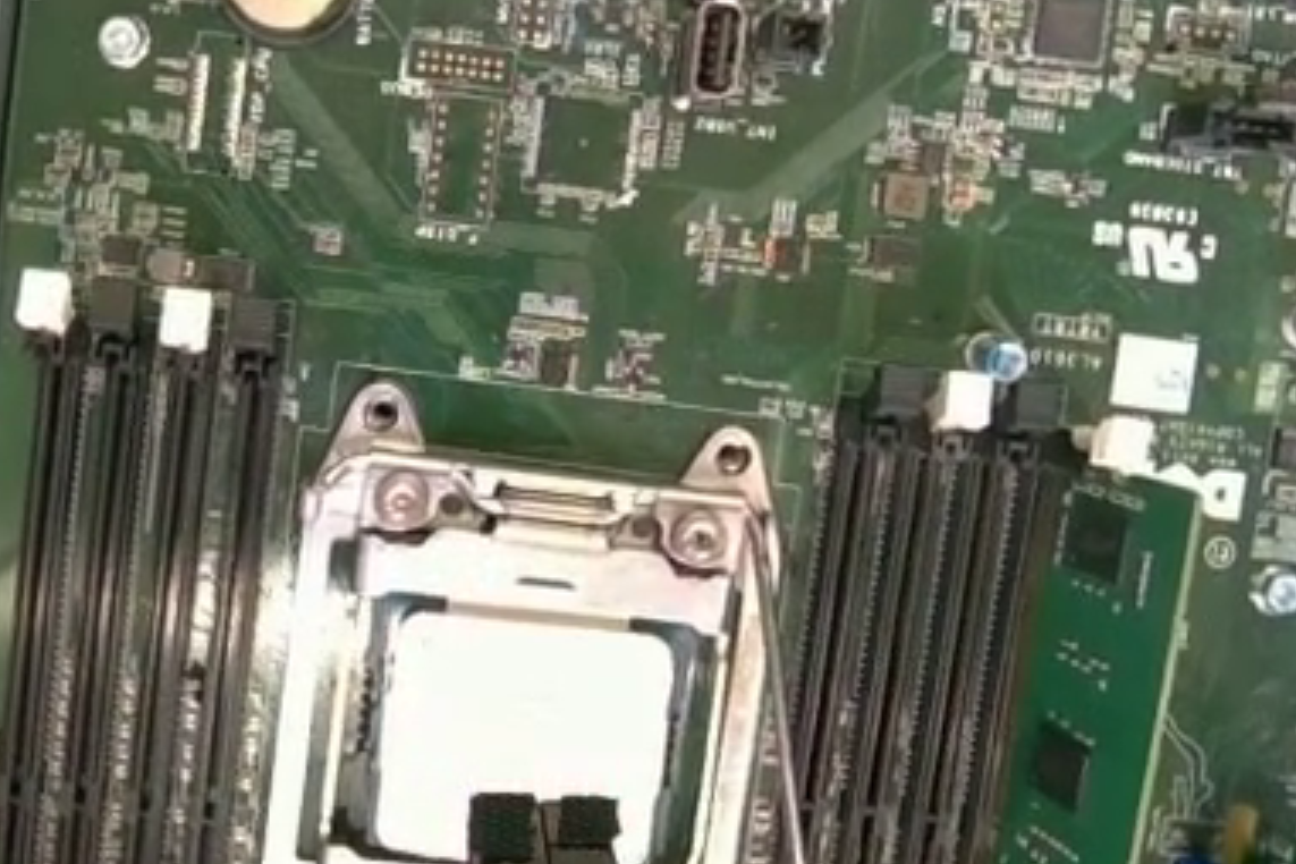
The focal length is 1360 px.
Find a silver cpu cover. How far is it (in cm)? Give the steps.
Location: (535, 630)
Edge pixels: (286, 671), (759, 727)
Size in the image = sqrt((759 - 286)^2 + (727 - 671)^2) = 476 px
Physical size ≈ 7.6 cm
Depth = focal length * physical size / size in the image = 1360 * 7.6 / 476 = 21.7 cm
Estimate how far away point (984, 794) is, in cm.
21.4
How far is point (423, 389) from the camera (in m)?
0.212
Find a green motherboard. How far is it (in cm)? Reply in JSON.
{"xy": [566, 130], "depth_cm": 21.0}
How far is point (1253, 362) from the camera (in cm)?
21.6
